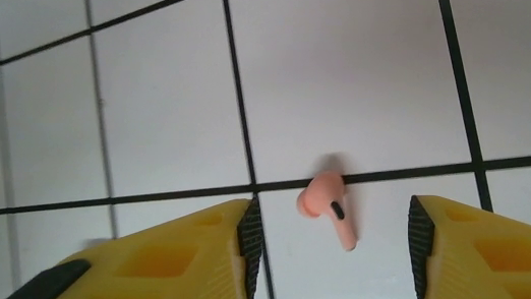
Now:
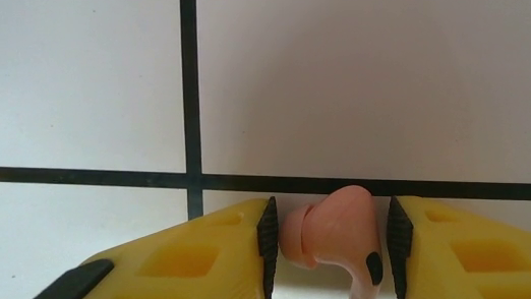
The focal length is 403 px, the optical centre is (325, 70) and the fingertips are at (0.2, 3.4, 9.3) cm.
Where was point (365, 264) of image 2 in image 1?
[331, 207]
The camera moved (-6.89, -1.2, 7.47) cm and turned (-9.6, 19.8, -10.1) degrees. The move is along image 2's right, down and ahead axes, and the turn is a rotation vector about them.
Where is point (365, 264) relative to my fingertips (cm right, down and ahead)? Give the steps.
In image 1: (331, 207)
Lens distortion: small
With the camera's turn undone = (331, 207) rotated by (9.6, -19.8, 10.1) degrees = (170, 128)
Shift in x = 170 - 365 = -195 px
Pixels from centre = 170 - 325 = -155 px
Depth = (focal length * move right - pixels from centre * move ahead) / shift = (403 * (-6.89) - (-155) * 7.47) / (-195) = (-2776.67 - (-1157.85)) / (-195) = -1618.82 / (-195) = 8.3 cm
Right of the camera = (x - centre x) * depth / focal length = (365 - 325) * 8.3 / 403 = 0.8 cm
Down from the camera = (y - centre y) * depth / focal length = (264 - 70) * 8.3 / 403 = 4.0 cm
Offset = (right, down, depth) - fingertips = (0.8, 4.0, 8.3) - (0.2, 3.4, 9.3) = (0.6, 0.6, -1.0) cm
Would the fingertips close on that exact spot? yes
